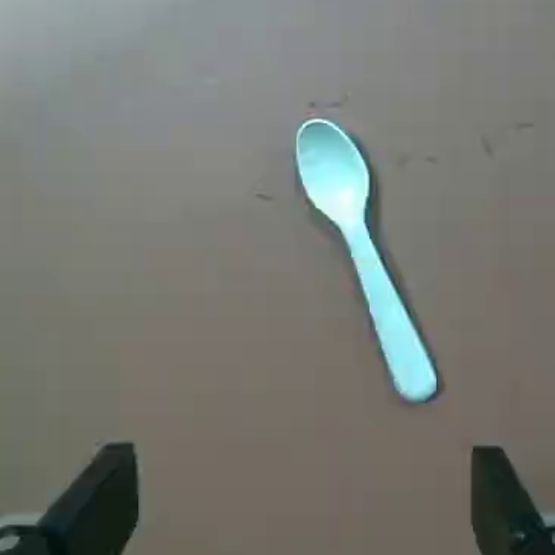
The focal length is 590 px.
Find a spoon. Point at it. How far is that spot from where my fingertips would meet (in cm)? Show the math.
Where the fingertips would meet: pixel (308, 453), depth ≈ 15.6 cm
Spoon: pixel (333, 172), depth ≈ 29.1 cm
Forward = object depth − fingertip depth = 29.1 − 15.6 = 13.5 cm
Right of the fingertips ≈ 0.5 cm
Down from the fingertips ≈ -9.1 cm
Total distance = √(forward² + right² + down²) = √(13.5² + 0.5² + (-9.1)²) = 16.3 cm
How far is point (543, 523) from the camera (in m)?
0.104
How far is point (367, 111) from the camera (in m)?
0.287
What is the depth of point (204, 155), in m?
0.308
